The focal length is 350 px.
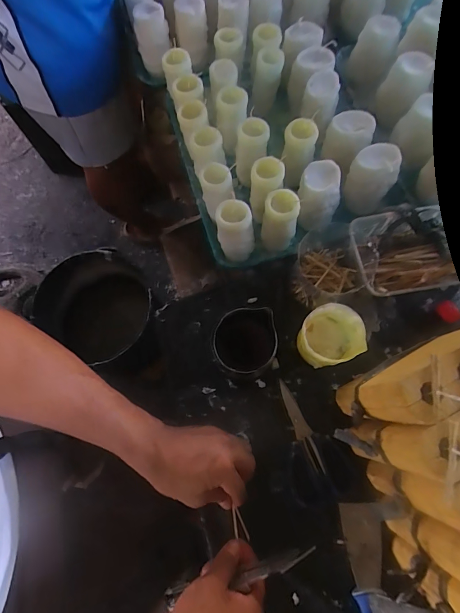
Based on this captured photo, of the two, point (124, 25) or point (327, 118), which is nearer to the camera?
point (327, 118)

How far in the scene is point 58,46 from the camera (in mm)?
631

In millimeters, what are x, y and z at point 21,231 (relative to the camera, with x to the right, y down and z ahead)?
(-909, -326, 1542)

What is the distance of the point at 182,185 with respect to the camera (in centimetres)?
144.4

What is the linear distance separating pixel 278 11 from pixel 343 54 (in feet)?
0.519

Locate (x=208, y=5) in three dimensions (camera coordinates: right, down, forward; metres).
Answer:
(-0.041, -0.575, 0.675)

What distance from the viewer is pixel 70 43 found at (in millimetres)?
640

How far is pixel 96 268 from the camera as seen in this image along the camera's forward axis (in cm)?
115.9

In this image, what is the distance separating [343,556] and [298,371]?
0.234m

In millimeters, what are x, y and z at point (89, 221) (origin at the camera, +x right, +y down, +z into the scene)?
(-609, -365, 1527)

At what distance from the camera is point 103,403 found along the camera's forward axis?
362mm

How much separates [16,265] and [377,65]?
1.466 m

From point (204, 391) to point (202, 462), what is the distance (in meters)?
0.139

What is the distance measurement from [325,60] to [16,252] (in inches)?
56.03

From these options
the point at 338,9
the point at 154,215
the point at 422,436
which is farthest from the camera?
the point at 154,215

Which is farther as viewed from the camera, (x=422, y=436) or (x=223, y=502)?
(x=223, y=502)

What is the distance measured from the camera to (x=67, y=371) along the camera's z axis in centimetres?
33.9

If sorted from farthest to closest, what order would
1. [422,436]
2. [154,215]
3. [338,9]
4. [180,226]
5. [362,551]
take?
[154,215], [180,226], [338,9], [362,551], [422,436]

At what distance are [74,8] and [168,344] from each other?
59.2cm

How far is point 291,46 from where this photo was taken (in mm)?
661

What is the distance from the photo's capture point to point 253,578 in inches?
14.28

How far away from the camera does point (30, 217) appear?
61.36 inches
